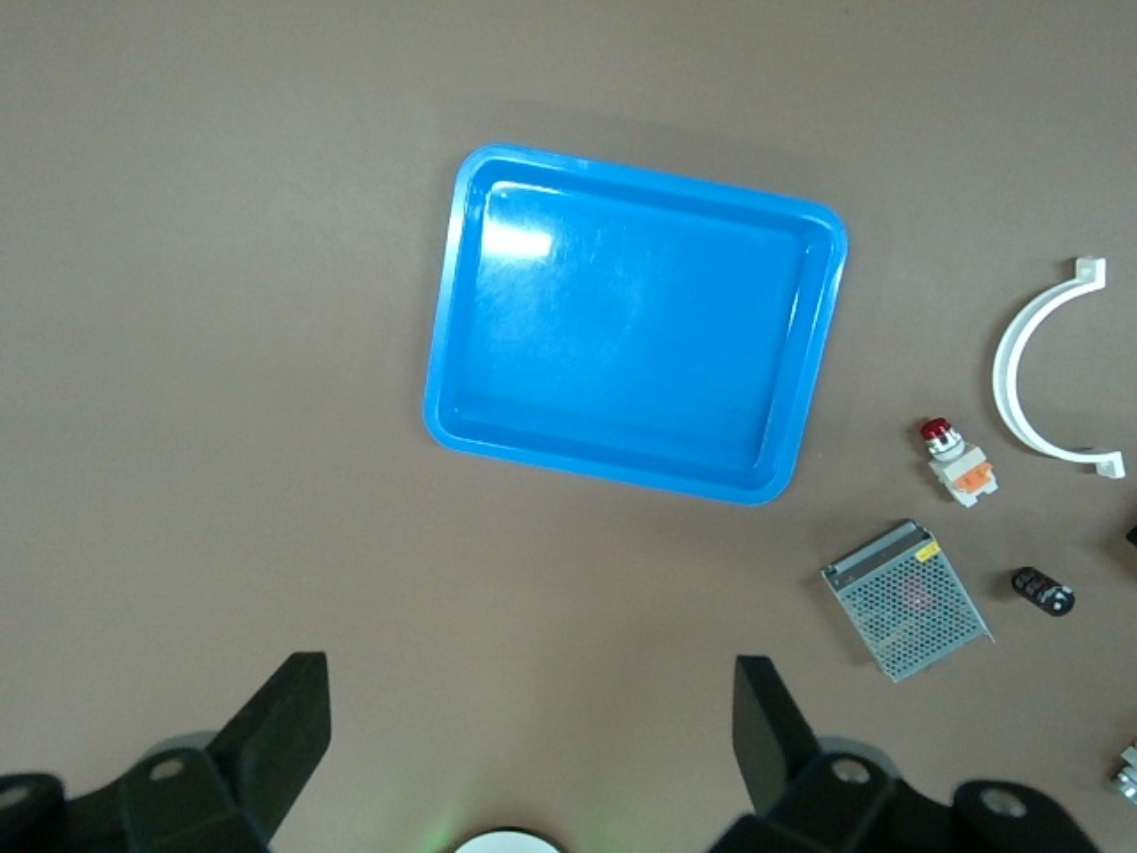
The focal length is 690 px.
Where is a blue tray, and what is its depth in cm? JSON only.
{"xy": [633, 318], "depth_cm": 61.8}
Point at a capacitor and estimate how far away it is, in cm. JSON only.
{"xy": [1052, 596], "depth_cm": 61.1}
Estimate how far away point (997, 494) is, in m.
0.64
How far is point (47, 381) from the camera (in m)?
0.64
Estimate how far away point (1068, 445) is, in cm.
63.3
